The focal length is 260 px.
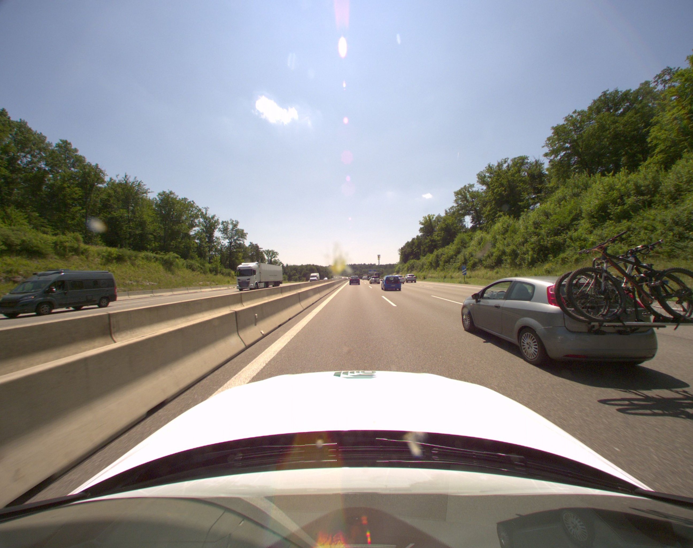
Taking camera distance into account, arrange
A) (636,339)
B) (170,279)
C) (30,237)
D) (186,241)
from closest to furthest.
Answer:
1. (636,339)
2. (30,237)
3. (170,279)
4. (186,241)

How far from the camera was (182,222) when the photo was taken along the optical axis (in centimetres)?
6300

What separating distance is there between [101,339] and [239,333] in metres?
2.48

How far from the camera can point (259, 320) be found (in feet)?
21.9

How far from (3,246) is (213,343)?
41187 millimetres

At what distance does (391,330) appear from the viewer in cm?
711

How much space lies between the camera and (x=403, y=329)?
7.15 m

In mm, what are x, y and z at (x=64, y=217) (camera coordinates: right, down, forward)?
(-51526, -9681, 46644)

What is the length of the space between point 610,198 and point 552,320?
3184 centimetres

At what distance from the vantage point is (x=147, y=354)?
3109 mm

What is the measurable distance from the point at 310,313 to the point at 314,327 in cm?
293

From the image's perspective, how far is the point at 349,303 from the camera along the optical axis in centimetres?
1419

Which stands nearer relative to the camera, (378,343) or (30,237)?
(378,343)

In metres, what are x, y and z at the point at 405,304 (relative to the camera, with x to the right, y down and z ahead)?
(2.81, 1.60, 13.35)

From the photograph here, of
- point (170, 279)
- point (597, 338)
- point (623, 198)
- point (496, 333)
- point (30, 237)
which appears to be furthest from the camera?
point (170, 279)

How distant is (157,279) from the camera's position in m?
41.8

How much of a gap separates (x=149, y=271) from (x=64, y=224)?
20757mm

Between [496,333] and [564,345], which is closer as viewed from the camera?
[564,345]

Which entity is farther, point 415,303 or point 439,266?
point 439,266

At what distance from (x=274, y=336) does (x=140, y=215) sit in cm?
7232

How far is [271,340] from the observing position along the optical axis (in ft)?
20.4

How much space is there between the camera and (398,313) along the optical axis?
1018 cm

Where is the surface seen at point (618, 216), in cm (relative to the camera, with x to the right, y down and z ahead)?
(2446, -508, 2375)
